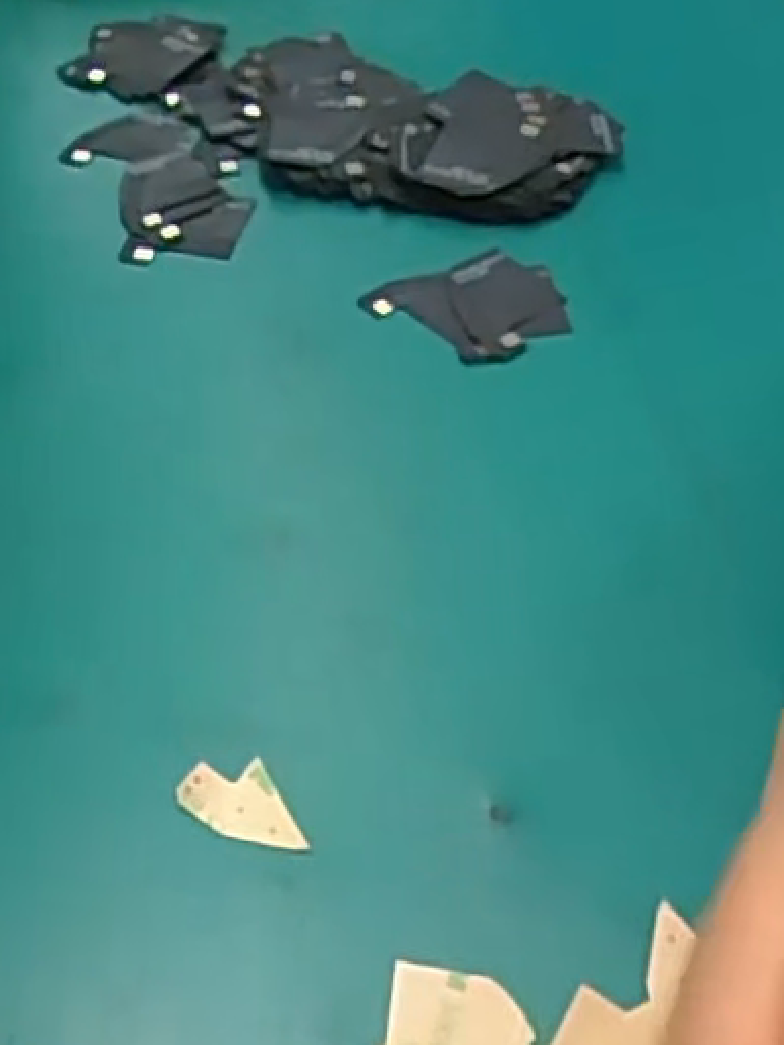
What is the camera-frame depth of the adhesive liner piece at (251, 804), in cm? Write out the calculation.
Opposite edges: (176, 801), (301, 828)
True span parallel to the image plane: about 2.5 cm
Span in the image = sqrt((301 - 176)^2 + (828 - 801)^2) = 128 px
Focal length: about 1340 px
Distance = focal length * true span / span in the image = 1340 * 2.5 / 128 = 26.2 cm
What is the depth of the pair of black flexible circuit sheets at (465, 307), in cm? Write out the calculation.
Opposite edges: (373, 317), (540, 265)
True span parallel to the image plane: about 4.7 cm
Span in the image = sqrt((540 - 373)^2 + (317 - 265)^2) = 175 px
Distance = focal length * true span / span in the image = 1340 * 4.7 / 175 = 36.0 cm
